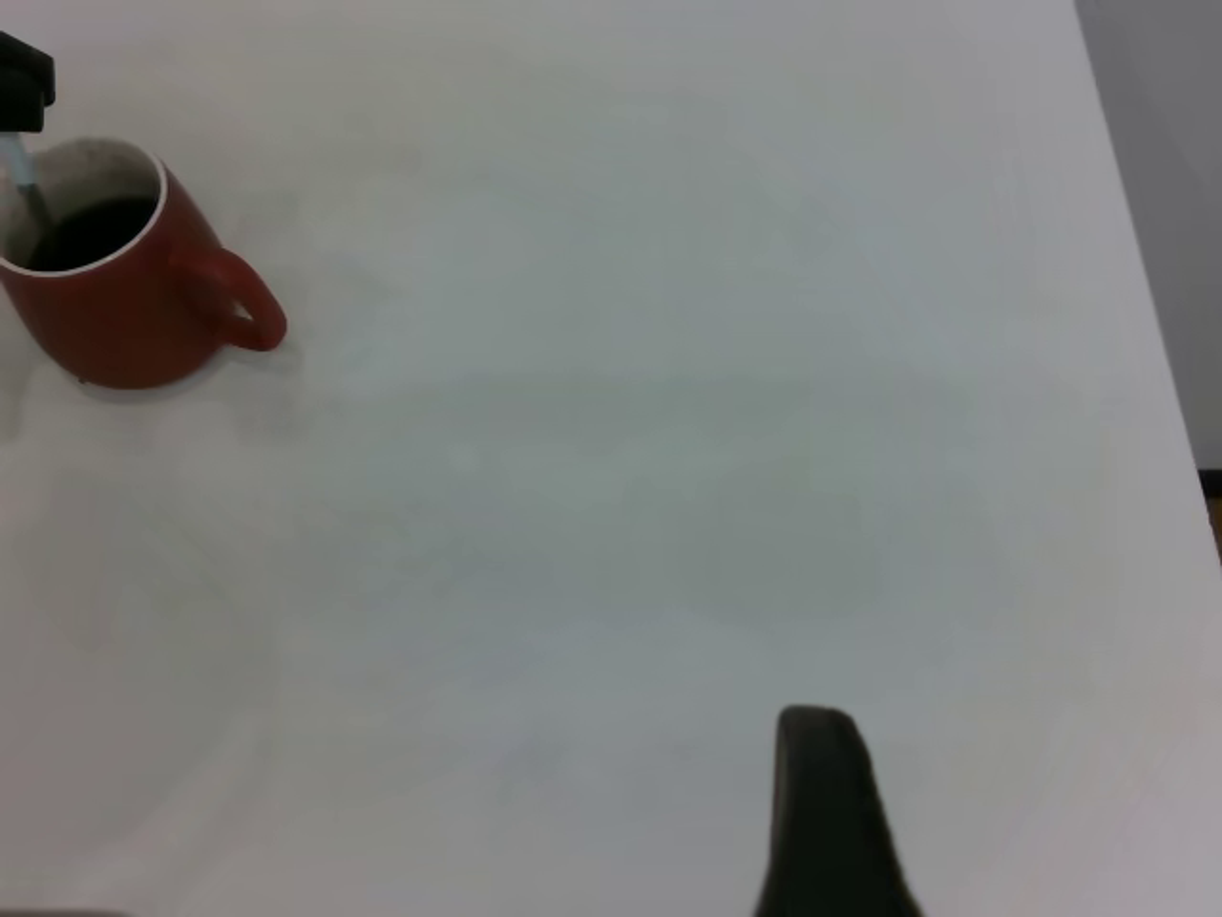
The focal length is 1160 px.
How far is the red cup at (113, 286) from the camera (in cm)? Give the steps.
Real span ≈ 9.3 cm
Opposite edges: (42, 348), (199, 214)
Span in pixels = √((199 − 42)² + (348 − 214)²) = 206 px
Distance from the camera = focal length × real span ÷ span in pixels = 1160 × 9.3 ÷ 206 = 52.4 cm
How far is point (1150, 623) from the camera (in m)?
0.497
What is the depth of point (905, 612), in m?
0.498
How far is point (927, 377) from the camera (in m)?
0.555
